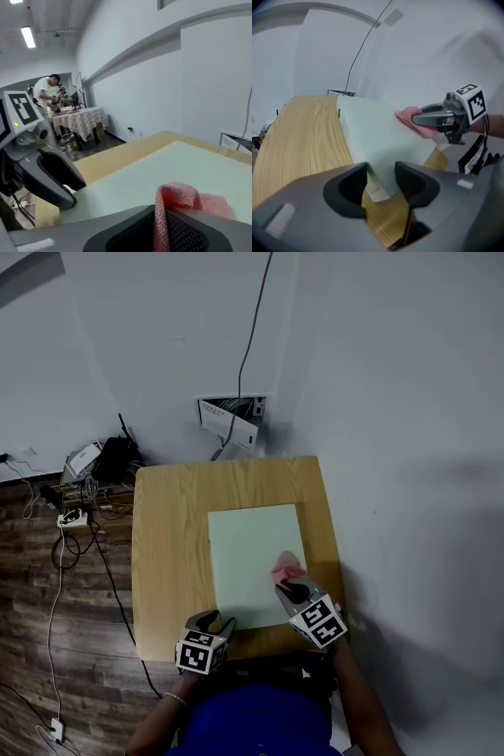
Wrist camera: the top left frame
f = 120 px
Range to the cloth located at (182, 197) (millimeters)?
about 90mm
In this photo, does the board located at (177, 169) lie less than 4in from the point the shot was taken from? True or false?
false
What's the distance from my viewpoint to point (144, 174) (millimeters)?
about 212mm
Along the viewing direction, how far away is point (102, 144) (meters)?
about 2.616m
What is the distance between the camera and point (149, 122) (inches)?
about 58.8in
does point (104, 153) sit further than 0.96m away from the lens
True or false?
false
